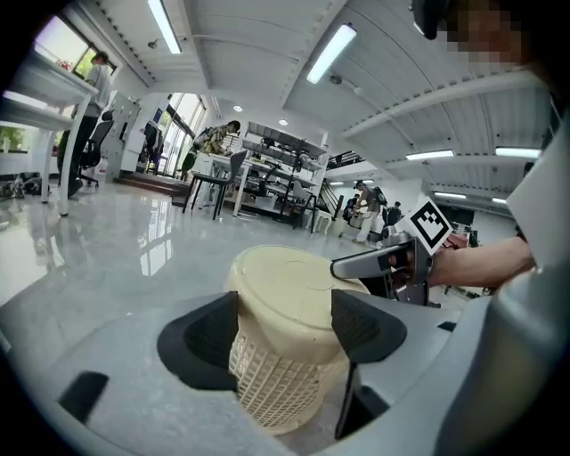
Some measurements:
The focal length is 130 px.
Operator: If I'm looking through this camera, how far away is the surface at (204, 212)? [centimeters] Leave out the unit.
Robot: 158.9
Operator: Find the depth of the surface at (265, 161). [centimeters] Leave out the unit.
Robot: 271.9
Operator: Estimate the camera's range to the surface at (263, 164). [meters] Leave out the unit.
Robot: 2.586
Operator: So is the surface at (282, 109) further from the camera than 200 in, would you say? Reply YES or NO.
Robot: NO
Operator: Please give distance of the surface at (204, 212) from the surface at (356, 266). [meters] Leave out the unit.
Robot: 1.822
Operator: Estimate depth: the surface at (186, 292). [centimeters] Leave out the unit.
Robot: 35.5
